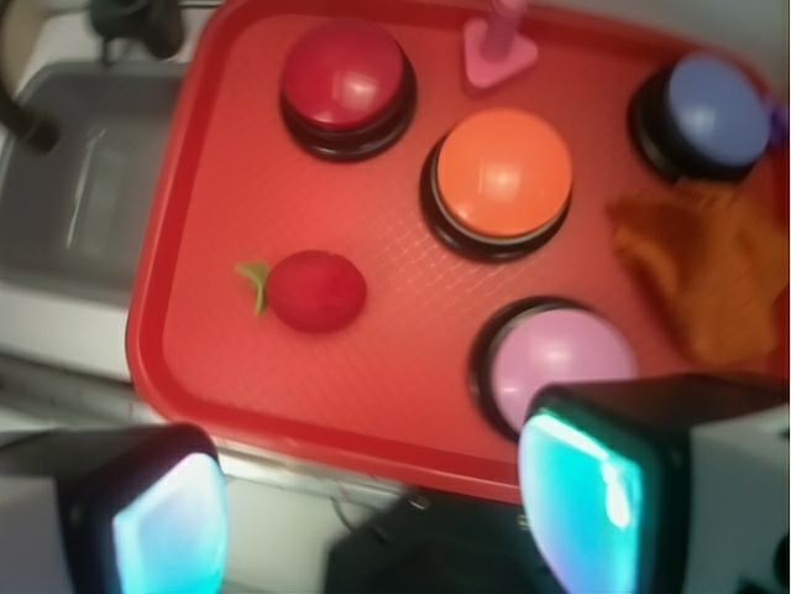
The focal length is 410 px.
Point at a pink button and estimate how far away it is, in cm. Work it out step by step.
Location: (344, 67)
Opposite edges: (284, 66), (400, 82)
Size in pixels = sqrt((400 - 284)^2 + (82 - 66)^2) = 117 px
True size ≈ 7.1 cm
Distance = focal length * true size / size in pixels = 410 * 7.1 / 117 = 24.9 cm
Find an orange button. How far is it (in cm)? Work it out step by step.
Location: (503, 167)
Opposite edges: (438, 173), (571, 173)
Size in pixels = 571 - 438 = 133 px
True size ≈ 7.2 cm
Distance = focal length * true size / size in pixels = 410 * 7.2 / 133 = 22.2 cm
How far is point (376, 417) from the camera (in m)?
0.24
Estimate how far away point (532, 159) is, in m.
0.21
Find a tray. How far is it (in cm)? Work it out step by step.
Location: (368, 399)
Opposite edges: (159, 184), (626, 273)
Size in pixels = sqrt((626 - 159)^2 + (273 - 184)^2) = 475 px
True size ≈ 29.4 cm
Distance = focal length * true size / size in pixels = 410 * 29.4 / 475 = 25.4 cm
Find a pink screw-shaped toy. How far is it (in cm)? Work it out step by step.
Location: (498, 52)
Opposite edges: (465, 47), (534, 44)
Size in pixels = sqrt((534 - 465)^2 + (47 - 44)^2) = 69 px
True size ≈ 4.3 cm
Distance = focal length * true size / size in pixels = 410 * 4.3 / 69 = 25.6 cm
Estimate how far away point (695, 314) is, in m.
0.21
